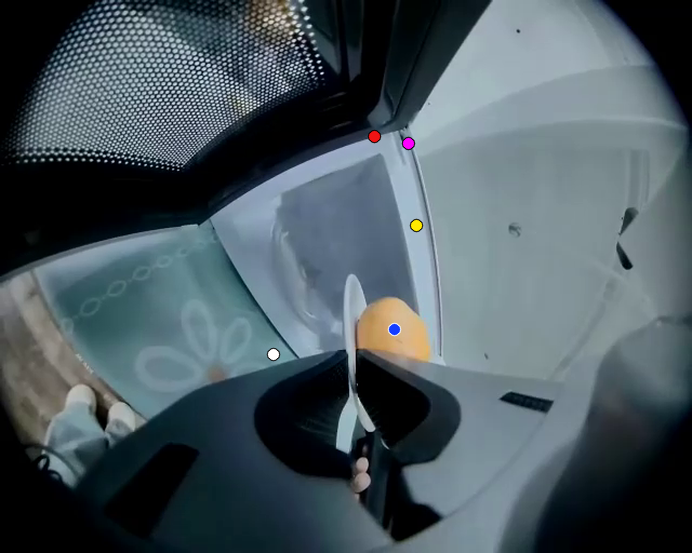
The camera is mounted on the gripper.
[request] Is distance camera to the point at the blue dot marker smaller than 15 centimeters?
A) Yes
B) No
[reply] A)
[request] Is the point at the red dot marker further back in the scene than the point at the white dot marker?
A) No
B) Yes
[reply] A)
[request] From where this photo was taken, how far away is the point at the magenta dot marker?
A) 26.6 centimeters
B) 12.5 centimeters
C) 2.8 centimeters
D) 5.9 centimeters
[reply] B)
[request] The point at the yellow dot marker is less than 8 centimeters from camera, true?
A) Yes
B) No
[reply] B)
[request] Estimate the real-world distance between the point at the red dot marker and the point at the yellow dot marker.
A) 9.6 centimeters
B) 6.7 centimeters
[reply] A)
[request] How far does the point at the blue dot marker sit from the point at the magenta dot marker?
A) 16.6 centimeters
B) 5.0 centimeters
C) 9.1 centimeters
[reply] A)
